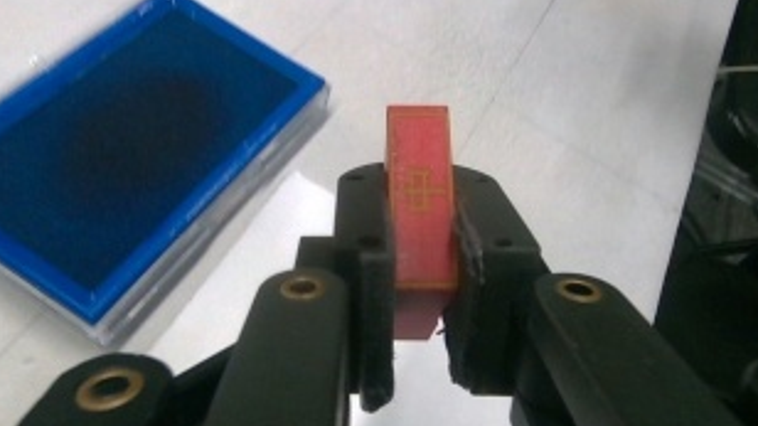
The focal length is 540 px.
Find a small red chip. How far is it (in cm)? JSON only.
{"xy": [419, 163], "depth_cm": 10.3}
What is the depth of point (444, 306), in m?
0.101
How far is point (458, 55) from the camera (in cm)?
27.5
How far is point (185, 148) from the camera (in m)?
0.199
